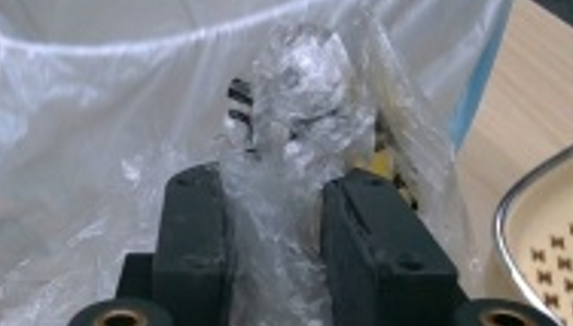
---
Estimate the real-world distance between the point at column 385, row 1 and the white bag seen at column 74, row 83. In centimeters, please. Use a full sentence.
The distance of the point at column 385, row 1 from the white bag seen at column 74, row 83 is about 9.4 cm.
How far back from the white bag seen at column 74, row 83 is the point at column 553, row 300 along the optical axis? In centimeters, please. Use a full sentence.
Relative to the camera, the point at column 553, row 300 is deeper than the white bag seen at column 74, row 83 by 11.8 cm.
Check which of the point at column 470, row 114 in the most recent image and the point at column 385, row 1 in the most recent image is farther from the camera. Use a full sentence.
For the point at column 470, row 114 in the most recent image versus the point at column 385, row 1 in the most recent image, the deeper object is the point at column 470, row 114 in the most recent image.
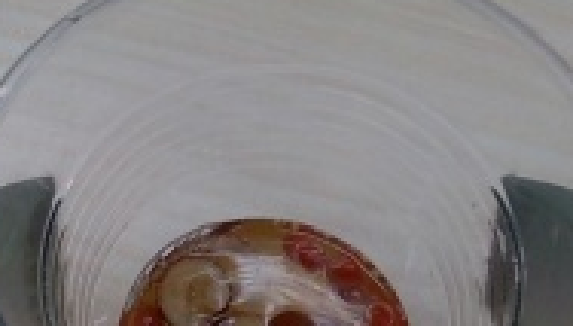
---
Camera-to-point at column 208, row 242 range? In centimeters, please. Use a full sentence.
In this image, the depth of the point at column 208, row 242 is roughly 12.3 cm.
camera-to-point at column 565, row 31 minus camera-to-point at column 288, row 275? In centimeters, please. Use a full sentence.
Depth-wise, the point at column 565, row 31 exceeds the point at column 288, row 275 by 9.3 cm.
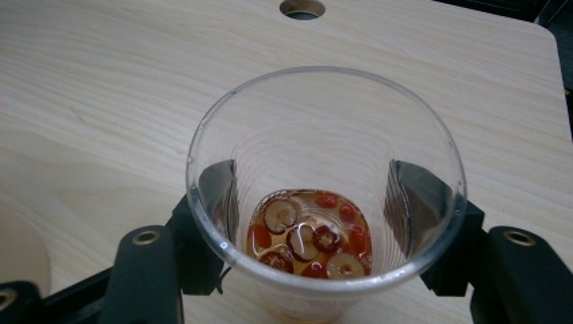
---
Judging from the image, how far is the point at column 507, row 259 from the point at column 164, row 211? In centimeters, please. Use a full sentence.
The 3D distance between the point at column 507, row 259 and the point at column 164, row 211 comes to 16.6 cm.
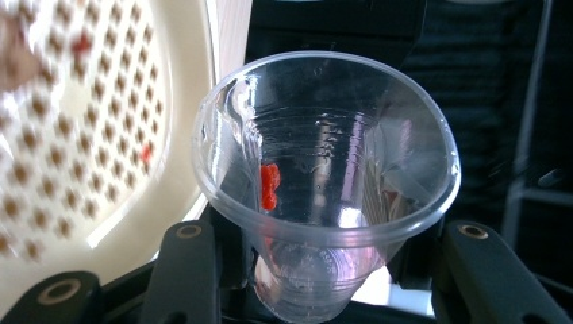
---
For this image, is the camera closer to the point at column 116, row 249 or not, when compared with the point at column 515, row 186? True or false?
True.
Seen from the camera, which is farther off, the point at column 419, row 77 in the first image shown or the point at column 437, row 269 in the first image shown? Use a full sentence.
When the point at column 419, row 77 in the first image shown and the point at column 437, row 269 in the first image shown are compared by camera distance, the farther is the point at column 419, row 77 in the first image shown.
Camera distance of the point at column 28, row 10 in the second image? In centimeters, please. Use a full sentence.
Measured from the camera, the point at column 28, row 10 in the second image is 21.3 cm away.
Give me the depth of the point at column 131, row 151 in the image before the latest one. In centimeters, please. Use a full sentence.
The distance from the camera to the point at column 131, row 151 in the image before the latest one is 20.0 cm.
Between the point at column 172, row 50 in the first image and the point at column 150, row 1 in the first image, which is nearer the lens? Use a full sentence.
Of the point at column 150, row 1 in the first image and the point at column 172, row 50 in the first image, the camera is closer to the point at column 172, row 50 in the first image.
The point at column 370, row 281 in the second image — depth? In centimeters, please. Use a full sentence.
The distance between the camera and the point at column 370, row 281 in the second image comes out to 13.1 cm.
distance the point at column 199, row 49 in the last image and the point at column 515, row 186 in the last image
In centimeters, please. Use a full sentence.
Measured point to point, the point at column 199, row 49 in the last image and the point at column 515, row 186 in the last image are 256.3 cm apart.
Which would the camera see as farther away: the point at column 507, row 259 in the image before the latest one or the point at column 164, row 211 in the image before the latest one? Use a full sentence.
Of the point at column 507, row 259 in the image before the latest one and the point at column 164, row 211 in the image before the latest one, the one with the larger depth is the point at column 164, row 211 in the image before the latest one.
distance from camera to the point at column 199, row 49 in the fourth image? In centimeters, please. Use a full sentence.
Seen from the camera, the point at column 199, row 49 in the fourth image lies at a depth of 15.7 cm.
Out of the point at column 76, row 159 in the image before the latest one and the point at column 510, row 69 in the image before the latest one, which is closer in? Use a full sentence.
Looking at the point at column 76, row 159 in the image before the latest one and the point at column 510, row 69 in the image before the latest one, the camera sits closer to the point at column 76, row 159 in the image before the latest one.
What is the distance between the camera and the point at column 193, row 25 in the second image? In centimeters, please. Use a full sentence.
Looking through the camera, the point at column 193, row 25 in the second image is about 9.9 cm away.
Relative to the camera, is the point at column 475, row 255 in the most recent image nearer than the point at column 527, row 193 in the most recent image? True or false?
True.
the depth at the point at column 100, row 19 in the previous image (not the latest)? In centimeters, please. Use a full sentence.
The point at column 100, row 19 in the previous image (not the latest) appears at a camera distance of 29.3 cm.
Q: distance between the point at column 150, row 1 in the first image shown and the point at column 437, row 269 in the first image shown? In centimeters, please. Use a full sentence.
The segment joining the point at column 150, row 1 in the first image shown and the point at column 437, row 269 in the first image shown has a length of 31.9 cm.
